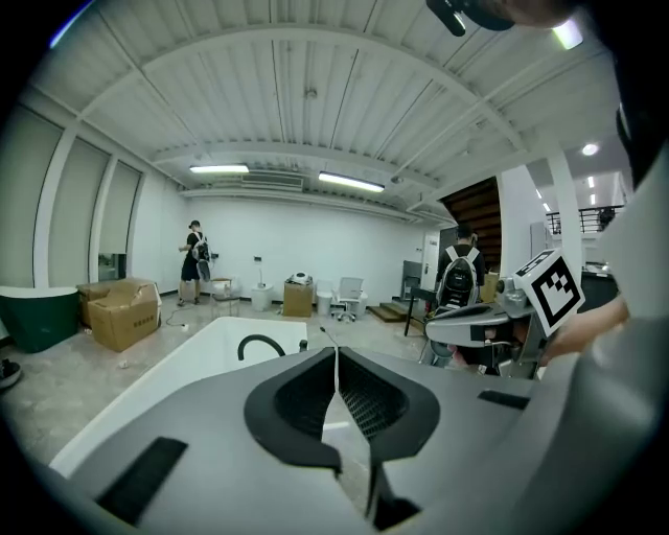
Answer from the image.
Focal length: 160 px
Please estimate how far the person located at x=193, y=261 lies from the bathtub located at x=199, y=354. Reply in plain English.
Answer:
The distance separating the person located at x=193, y=261 and the bathtub located at x=199, y=354 is roughly 2.74 metres.
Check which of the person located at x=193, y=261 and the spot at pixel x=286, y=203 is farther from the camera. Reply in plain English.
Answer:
Between the person located at x=193, y=261 and the spot at pixel x=286, y=203, the greater distance from the camera belongs to the spot at pixel x=286, y=203.
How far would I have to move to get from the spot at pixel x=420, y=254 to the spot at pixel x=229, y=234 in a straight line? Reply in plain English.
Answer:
In the real scene, the spot at pixel x=420, y=254 and the spot at pixel x=229, y=234 are separated by 5.14 metres, point to point.
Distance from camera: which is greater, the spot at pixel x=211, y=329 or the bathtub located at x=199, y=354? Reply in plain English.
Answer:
Between the spot at pixel x=211, y=329 and the bathtub located at x=199, y=354, the greater distance from the camera belongs to the spot at pixel x=211, y=329.
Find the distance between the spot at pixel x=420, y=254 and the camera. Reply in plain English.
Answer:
Looking through the camera, the spot at pixel x=420, y=254 is about 4.29 metres away.
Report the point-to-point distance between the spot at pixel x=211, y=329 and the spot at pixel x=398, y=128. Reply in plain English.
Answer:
Straight-line distance, the spot at pixel x=211, y=329 to the spot at pixel x=398, y=128: 2.90 metres.
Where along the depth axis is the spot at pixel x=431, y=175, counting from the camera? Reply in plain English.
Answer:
The distance from the camera to the spot at pixel x=431, y=175 is 2.44 metres.
